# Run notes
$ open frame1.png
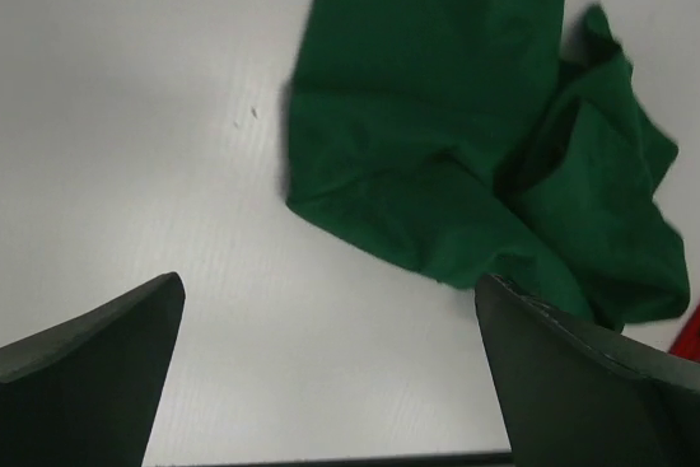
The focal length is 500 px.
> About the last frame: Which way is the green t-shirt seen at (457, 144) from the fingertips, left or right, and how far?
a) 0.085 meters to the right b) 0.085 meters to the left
a
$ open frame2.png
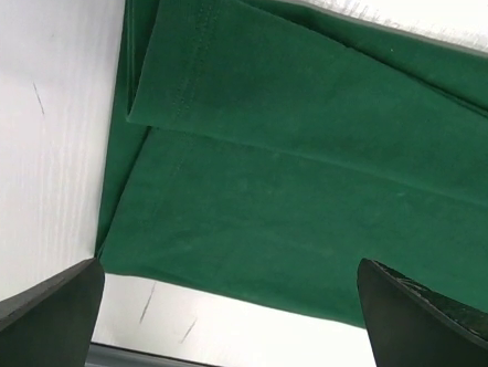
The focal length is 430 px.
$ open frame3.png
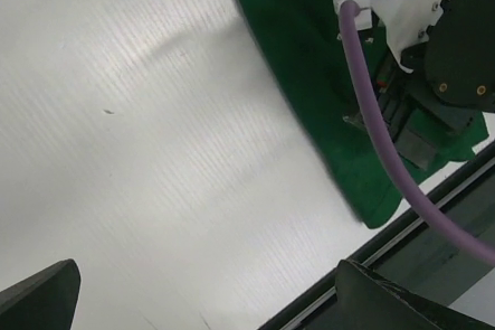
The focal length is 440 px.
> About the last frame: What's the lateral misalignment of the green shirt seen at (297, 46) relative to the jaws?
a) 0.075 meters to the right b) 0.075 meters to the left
a
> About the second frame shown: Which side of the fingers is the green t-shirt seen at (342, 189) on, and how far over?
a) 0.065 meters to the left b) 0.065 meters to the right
b
